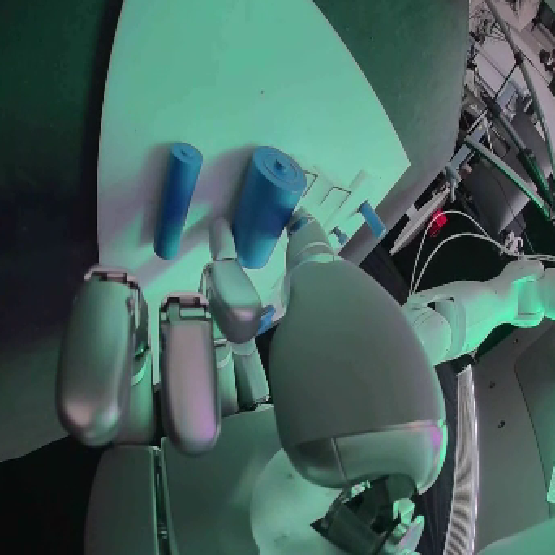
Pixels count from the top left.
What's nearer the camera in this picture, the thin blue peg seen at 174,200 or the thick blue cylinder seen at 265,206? thin blue peg
